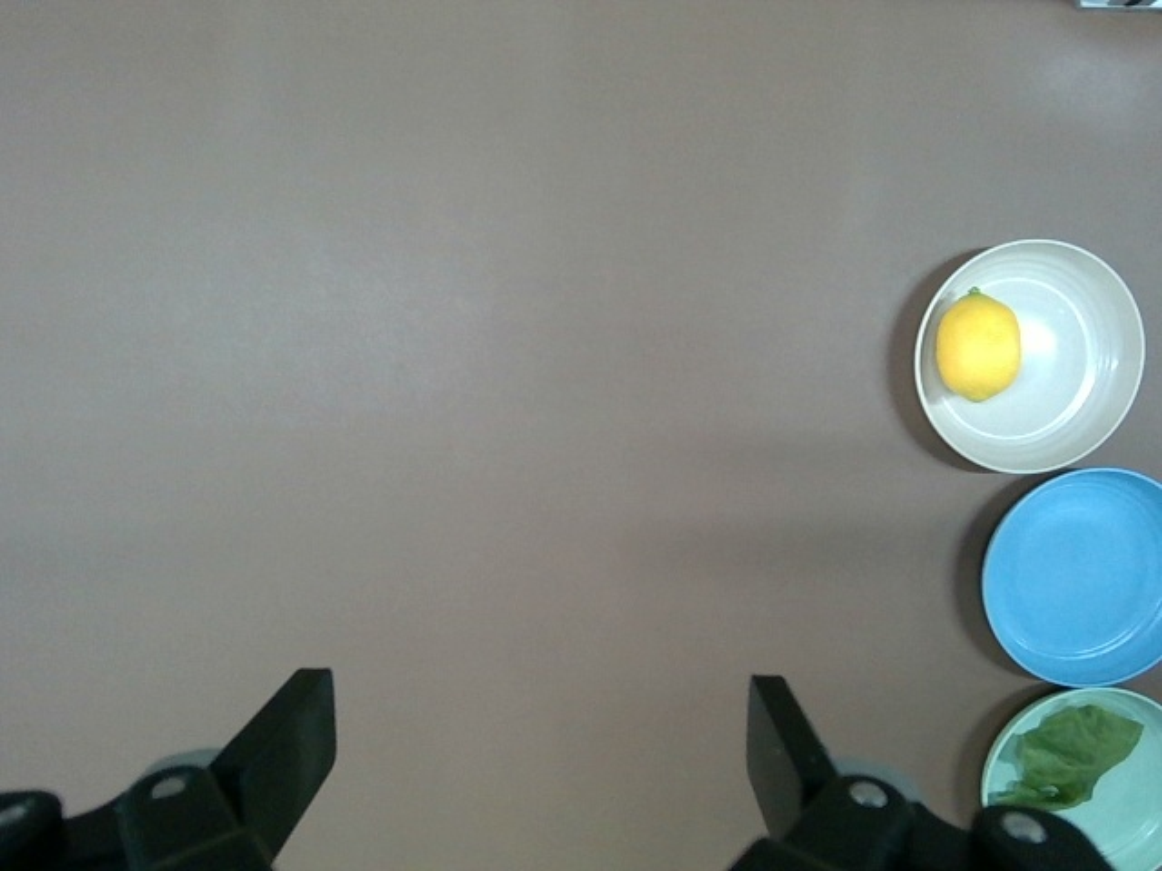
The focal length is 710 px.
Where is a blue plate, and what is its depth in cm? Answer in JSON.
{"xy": [1075, 552], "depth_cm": 62.5}
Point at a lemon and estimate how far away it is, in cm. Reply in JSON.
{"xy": [977, 334], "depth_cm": 55.2}
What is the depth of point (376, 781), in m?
0.636
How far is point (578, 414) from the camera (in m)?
0.610
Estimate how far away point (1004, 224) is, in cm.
60.3
